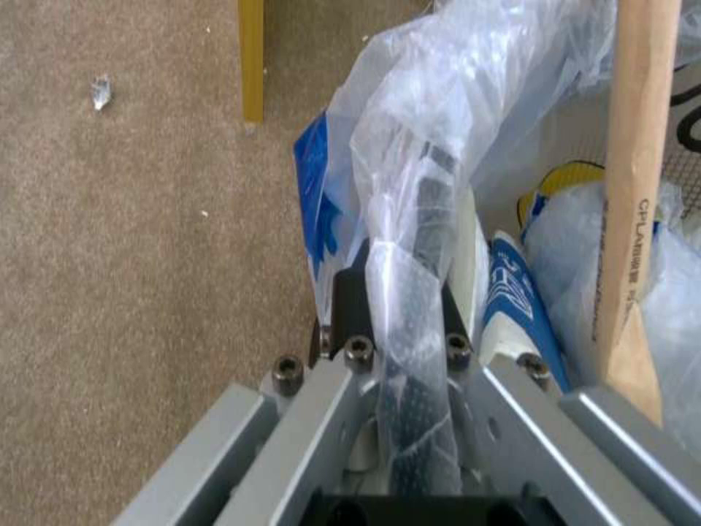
(1) What depth would a depth sensor at the camera report for the spot at 353,269 (cm)? Just the number.
Solution: 12.8
(2) Camera distance of the spot at 680,496 (cm)? Just the number.
Solution: 6.3
(3) Tell me how far into the scene the spot at 634,277 sits, measured from the camera. (in cm) Just the number.
Solution: 9.9
(4) how far away is the spot at 59,90 from the camera in this shot
(in cm) Just the number.
Solution: 40.8
(5) distance from camera to the spot at 74,464 (cm)? Just the number.
Solution: 31.2
